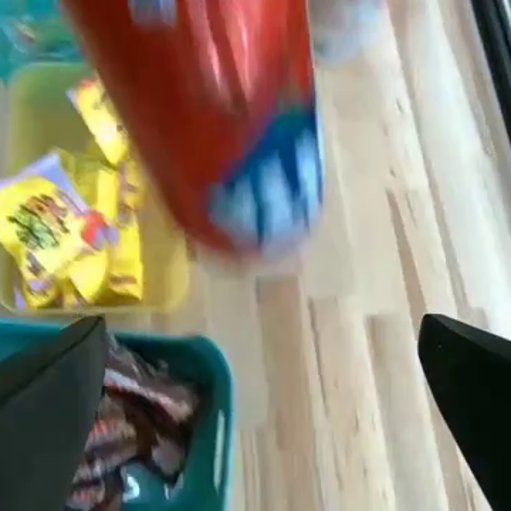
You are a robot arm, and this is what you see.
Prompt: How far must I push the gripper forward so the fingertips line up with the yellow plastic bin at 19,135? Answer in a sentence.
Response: The yellow plastic bin at 19,135 lies ahead of the gripper tips, along the gripper axis, by 25.2 cm.

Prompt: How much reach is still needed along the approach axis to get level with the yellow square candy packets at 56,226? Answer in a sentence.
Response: Looking down the gripper's axis, the fingertips are behind the yellow square candy packets at 56,226 by 20.4 cm.

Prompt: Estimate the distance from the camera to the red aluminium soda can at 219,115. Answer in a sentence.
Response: Measured from the camera, the red aluminium soda can at 219,115 is 11.2 cm away.

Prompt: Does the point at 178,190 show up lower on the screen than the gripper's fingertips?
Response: No.

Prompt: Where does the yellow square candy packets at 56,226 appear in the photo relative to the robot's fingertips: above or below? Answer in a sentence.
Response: In the photo, the yellow square candy packets at 56,226 is above the robot's fingertips.

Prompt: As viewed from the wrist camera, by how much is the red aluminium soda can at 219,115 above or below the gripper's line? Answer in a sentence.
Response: To bring the jaws onto the red aluminium soda can at 219,115 vertically in the wrist view, the gripper should travel 4.8 cm up.

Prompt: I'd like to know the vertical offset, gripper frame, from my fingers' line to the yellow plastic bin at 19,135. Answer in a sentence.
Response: In the wrist camera image, the vertical offset of the yellow plastic bin at 19,135 from the gripper's pointing line is 2.0 cm up.

